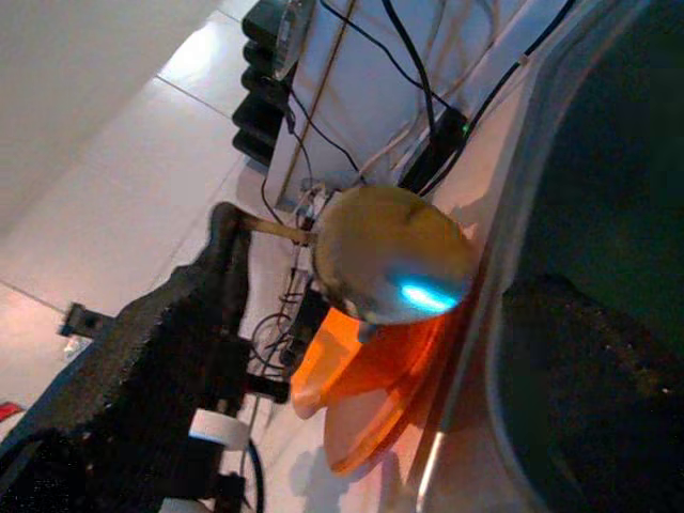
Query: Is the distance from the camera to the point at (675, 359) smaller than the distance from the camera to the point at (172, 246)? True or false?
Result: True
Query: How far is the point at (67, 173) from me, looking through this camera (centimetres)? Leave out the unit.
Result: 89.4
Query: What's the range from the camera to the point at (559, 451) (centimetres)? Leave out the unit.
Result: 7.6
Query: Depth estimate for the point at (285, 305), please. Give it in centimetres. Leave out the unit.
Result: 88.5
